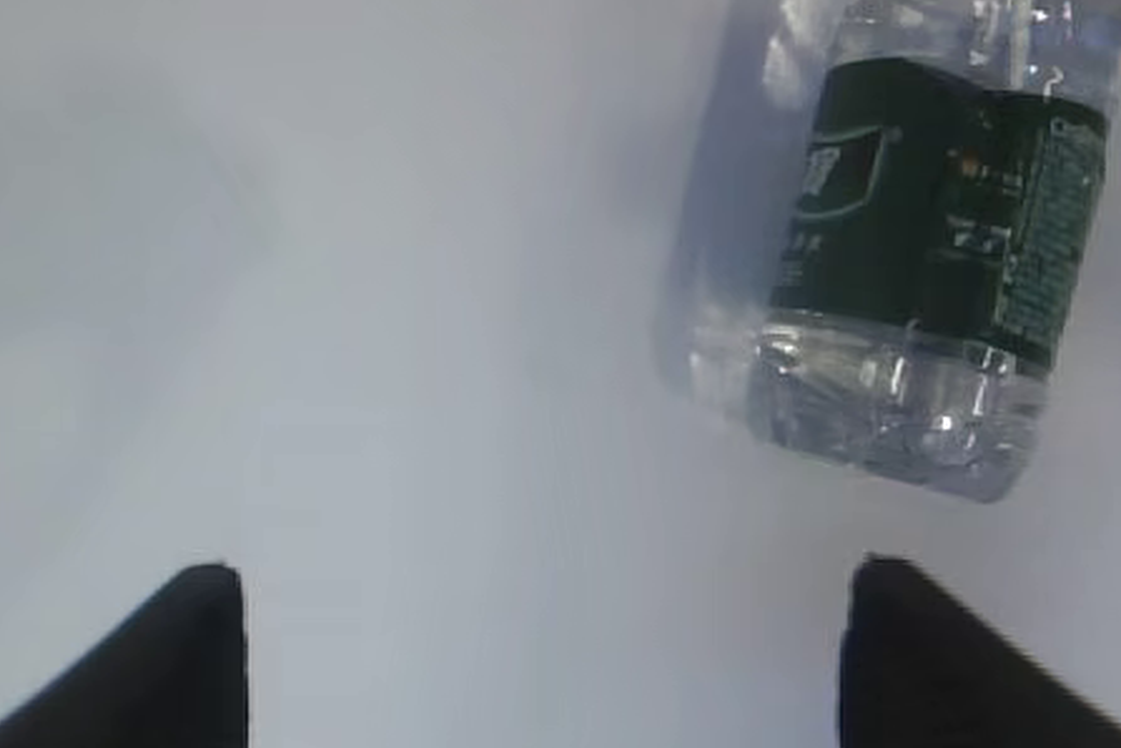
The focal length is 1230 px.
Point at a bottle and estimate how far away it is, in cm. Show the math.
Position in the image: (964, 114)
Edges: (826, 82), (1101, 151)
Span in pixels = sqrt((1101 - 826)**2 + (151 - 82)**2) = 284 px
True span ~ 5.6 cm
Distance from the camera = focal length * true span / span in pixels = 1230 * 5.6 / 284 = 24.3 cm
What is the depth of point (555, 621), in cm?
29.5
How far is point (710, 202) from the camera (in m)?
0.299
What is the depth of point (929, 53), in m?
0.248
